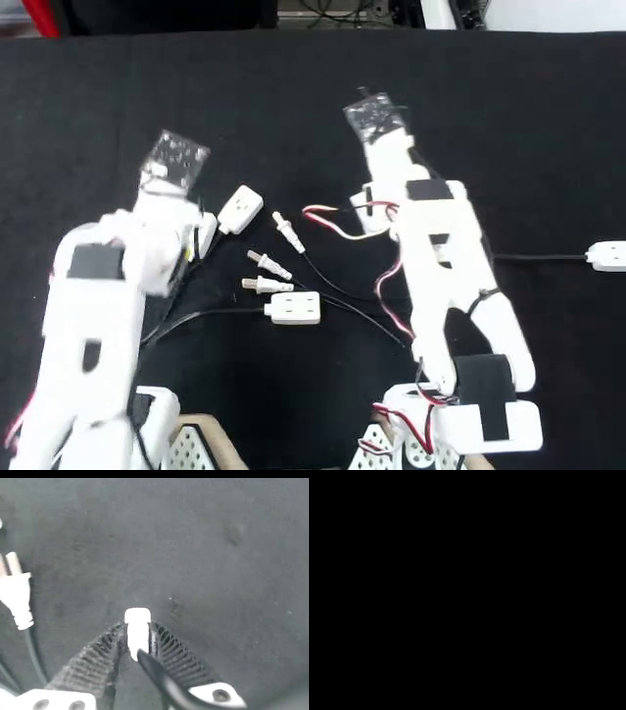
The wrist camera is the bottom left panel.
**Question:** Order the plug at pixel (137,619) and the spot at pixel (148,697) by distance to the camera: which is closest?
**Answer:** plug at pixel (137,619)

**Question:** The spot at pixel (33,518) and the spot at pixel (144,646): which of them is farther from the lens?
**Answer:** spot at pixel (33,518)

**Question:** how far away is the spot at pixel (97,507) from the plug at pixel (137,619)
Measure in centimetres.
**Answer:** 9.6

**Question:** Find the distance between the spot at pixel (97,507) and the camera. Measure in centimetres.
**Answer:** 16.7

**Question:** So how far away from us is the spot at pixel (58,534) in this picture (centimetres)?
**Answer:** 16.5

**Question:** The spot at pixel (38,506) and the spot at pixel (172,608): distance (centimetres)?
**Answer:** 12.7

